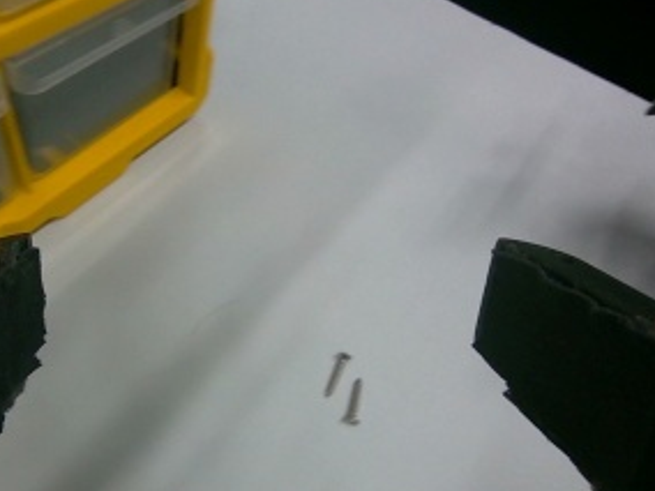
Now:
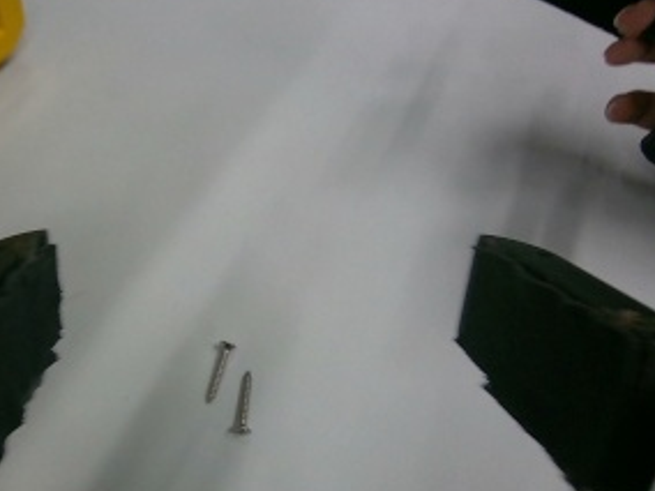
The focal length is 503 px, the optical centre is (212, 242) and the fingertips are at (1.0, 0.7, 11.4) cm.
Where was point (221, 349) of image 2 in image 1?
[339, 358]
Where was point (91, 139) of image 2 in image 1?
[247, 185]
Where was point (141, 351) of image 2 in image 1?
[278, 351]
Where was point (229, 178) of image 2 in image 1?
[350, 227]
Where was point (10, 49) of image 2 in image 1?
[194, 111]
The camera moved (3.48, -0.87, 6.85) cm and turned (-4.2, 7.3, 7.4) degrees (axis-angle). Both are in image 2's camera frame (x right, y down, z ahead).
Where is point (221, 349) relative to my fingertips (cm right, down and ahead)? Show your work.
Same point in image 1: (339, 358)
Lens distortion: small
Corrected for the turn = (339, 358) rotated by (4.2, -7.3, -7.4) degrees = (282, 305)
Parallax in x = 282 − 221 = 61 px
Pixels from centre = 282 − 212 = 70 px
Depth = (focal length × move right − pixels from centre × move ahead) / parallax = (503 × 3.48 − 70 × 6.85) / 61 = (1750.44 − 479.5) / 61 = 1270.94 / 61 = 20.8 cm
Right of the camera = (x − centre x) × depth / focal length = (221 − 212) × 20.8 / 503 = 0.4 cm
Down from the camera = (y − centre y) × depth / focal length = (349 − 242) × 20.8 / 503 = 4.4 cm
From the fingertips = (right, down, depth) − fingertips = (0.4, 4.4, 20.8) − (1.0, 0.7, 11.4) = (-0.6, 3.7, 9.4) cm
Between the fingers? no
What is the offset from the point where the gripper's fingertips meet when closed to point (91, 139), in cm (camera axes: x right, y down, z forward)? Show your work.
Same point in image 1: (247, 185)
Lens distortion: small
Corrected for the turn = (247, 185) rotated by (4.2, -7.3, -7.4) degrees = (173, 147)
Parallax in x = 173 − 91 = 82 px
Pixels from centre = 173 − 212 = -39 px
Depth = (focal length × move right − pixels from centre × move ahead) / parallax = (503 × 3.48 − (-39) × 6.85) / 82 = (1750.44 − (-267.15)) / 82 = 2017.59 / 82 = 24.6 cm
Right of the camera = (x − centre x) × depth / focal length = (91 − 212) × 24.6 / 503 = -5.9 cm
Down from the camera = (y − centre y) × depth / focal length = (139 − 242) × 24.6 / 503 = -5.0 cm
From the fingertips = (right, down, depth) − fingertips = (-5.9, -5.0, 24.6) − (1.0, 0.7, 11.4) = (-6.9, -5.7, 13.2) cm
Between the fingers? no
